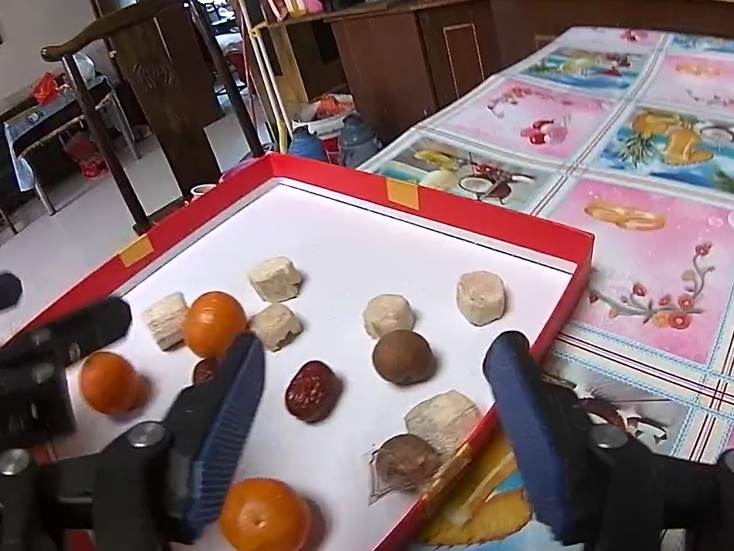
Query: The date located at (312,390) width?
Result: 2.1 centimetres
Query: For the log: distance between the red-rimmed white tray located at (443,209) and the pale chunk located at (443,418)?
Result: 13.6 centimetres
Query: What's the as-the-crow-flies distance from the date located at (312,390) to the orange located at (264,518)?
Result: 6.2 centimetres
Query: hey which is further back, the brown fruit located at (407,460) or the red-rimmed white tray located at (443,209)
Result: The red-rimmed white tray
